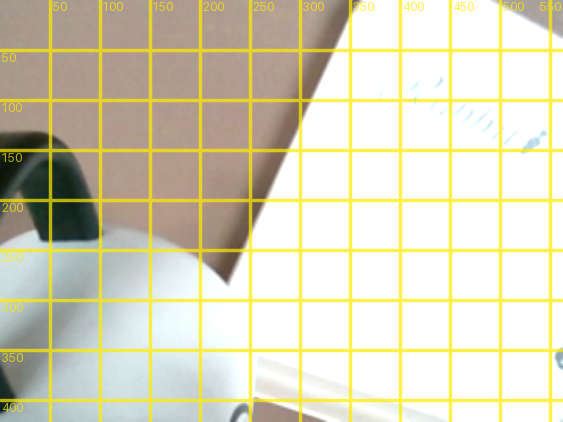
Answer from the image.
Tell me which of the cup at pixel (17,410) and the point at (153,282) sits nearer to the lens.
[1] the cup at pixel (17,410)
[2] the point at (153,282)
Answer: 1
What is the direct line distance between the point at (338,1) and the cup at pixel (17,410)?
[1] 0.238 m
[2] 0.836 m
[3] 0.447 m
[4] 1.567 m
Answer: 1
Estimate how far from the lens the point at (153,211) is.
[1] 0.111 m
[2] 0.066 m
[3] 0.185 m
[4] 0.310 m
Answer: 4
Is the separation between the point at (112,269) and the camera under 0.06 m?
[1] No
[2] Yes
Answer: 1
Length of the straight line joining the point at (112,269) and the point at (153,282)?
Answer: 0.010 m
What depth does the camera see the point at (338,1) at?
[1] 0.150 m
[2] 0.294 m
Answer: 2
